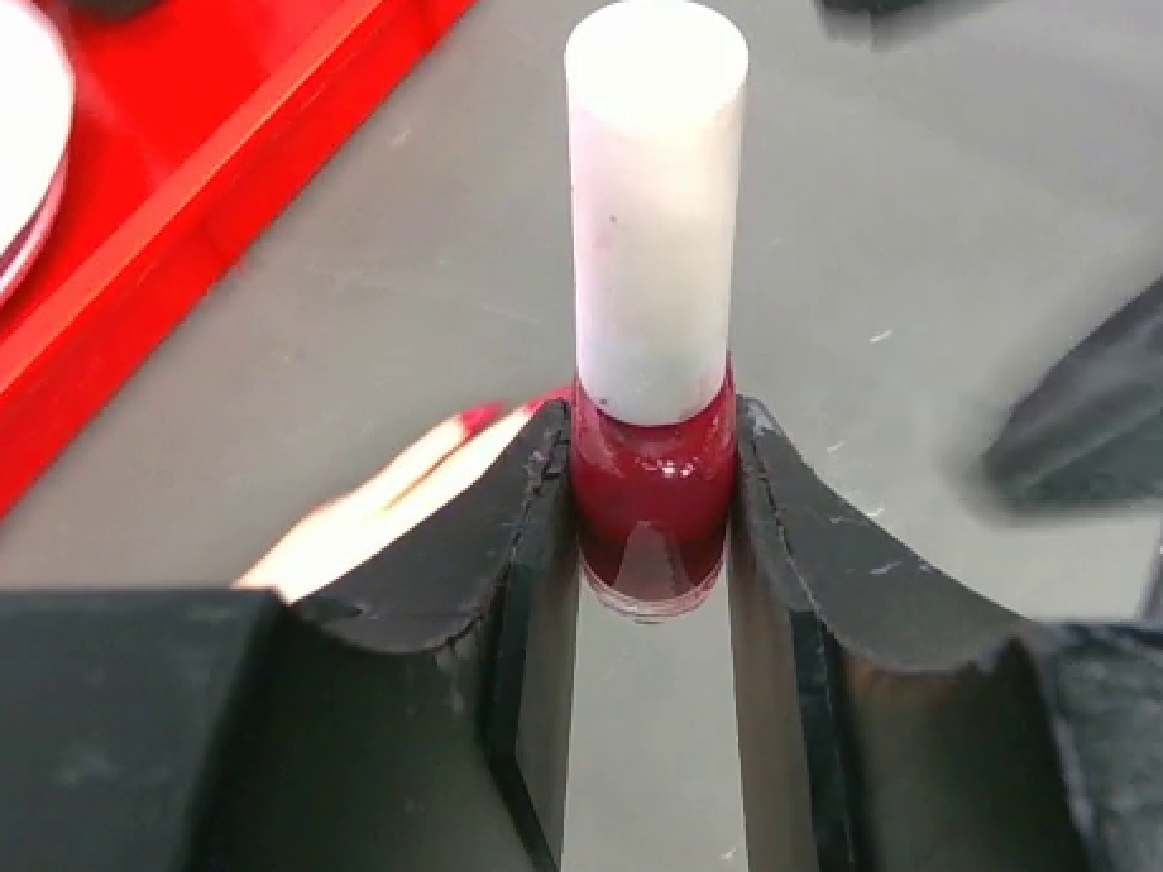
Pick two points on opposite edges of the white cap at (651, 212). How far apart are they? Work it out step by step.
Actual size ≈ 1.4 cm
Endpoints: (572, 212), (734, 212)
Apparent size = 734 - 572 = 162 px
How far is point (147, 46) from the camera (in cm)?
48.7
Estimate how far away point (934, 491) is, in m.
0.394
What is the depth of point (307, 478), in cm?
39.2
